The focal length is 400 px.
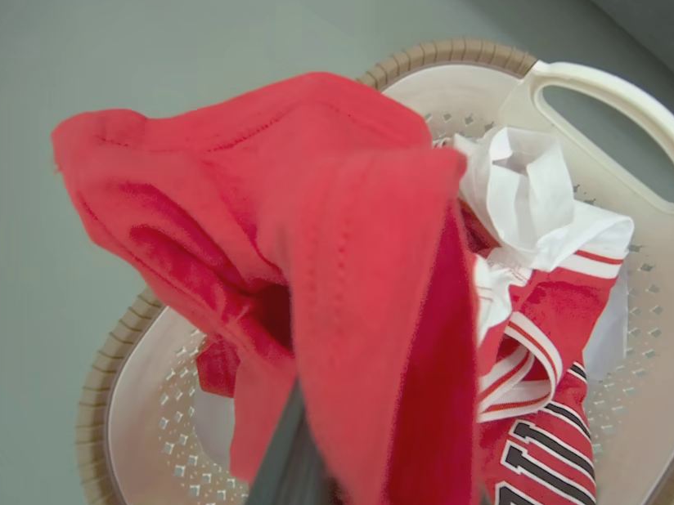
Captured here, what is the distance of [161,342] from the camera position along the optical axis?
19.8cm

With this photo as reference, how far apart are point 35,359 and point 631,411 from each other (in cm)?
42.2

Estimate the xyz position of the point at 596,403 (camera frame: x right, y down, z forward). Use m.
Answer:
(0.159, 0.093, 0.231)

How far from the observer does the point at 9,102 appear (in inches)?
14.35

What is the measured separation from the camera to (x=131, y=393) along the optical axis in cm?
18.5

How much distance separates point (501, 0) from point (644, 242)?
0.287m

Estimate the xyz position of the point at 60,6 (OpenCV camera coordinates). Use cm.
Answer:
(-26.3, -23.4, 38.2)

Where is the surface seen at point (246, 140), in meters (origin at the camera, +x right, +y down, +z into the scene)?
(-0.030, -0.037, 0.134)

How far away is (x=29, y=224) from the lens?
1.125 ft

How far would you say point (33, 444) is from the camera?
0.307m

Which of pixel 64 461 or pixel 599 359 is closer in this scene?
pixel 599 359

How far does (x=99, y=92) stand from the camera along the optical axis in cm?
36.5

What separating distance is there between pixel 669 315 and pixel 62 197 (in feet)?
1.490

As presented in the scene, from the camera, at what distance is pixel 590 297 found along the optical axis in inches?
8.54

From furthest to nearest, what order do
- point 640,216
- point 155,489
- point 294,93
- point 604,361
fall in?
point 604,361
point 640,216
point 155,489
point 294,93

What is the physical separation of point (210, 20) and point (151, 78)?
78 millimetres

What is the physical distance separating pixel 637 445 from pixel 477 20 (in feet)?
1.213

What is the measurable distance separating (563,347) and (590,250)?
5.6 cm

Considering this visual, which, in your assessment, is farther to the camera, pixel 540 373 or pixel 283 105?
pixel 540 373

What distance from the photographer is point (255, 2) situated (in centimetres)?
38.0

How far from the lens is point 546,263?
19.5 cm

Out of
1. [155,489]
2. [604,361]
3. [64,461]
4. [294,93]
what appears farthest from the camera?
[64,461]

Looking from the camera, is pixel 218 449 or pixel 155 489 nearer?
pixel 155 489
